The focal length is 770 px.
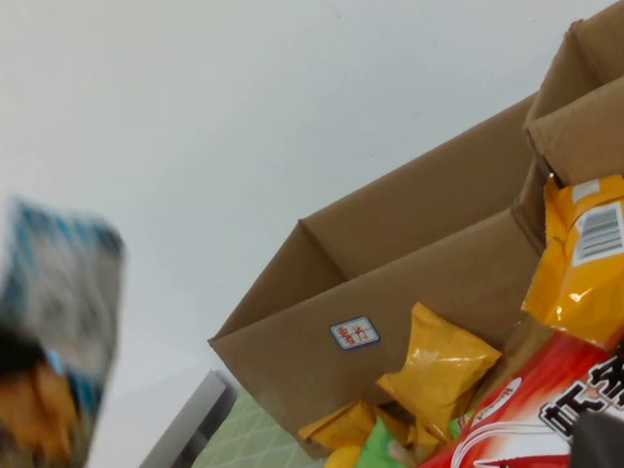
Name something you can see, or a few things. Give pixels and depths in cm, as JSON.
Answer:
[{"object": "red shrimp-snack bag", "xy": [510, 449], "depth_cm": 37.1}]

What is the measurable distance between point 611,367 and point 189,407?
2.278 feet

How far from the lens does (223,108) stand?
0.803 m

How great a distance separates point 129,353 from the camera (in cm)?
108.6

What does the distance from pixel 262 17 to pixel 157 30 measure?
0.388 ft

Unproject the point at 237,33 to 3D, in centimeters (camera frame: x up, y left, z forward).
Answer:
(19.1, 7.1, 75.1)

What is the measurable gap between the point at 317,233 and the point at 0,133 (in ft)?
1.356

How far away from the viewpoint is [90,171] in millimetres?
921

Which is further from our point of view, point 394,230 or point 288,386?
point 394,230

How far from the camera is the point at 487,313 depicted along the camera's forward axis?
540 millimetres

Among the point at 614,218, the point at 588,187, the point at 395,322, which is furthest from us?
the point at 395,322

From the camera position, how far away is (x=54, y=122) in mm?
899

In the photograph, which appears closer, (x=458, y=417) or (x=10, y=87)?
(x=458, y=417)

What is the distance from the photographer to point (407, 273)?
54.5cm

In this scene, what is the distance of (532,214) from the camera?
501mm

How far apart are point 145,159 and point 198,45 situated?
16.6cm

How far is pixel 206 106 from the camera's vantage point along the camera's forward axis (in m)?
0.810

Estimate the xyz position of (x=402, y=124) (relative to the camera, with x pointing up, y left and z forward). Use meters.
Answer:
(0.104, -0.086, 0.740)
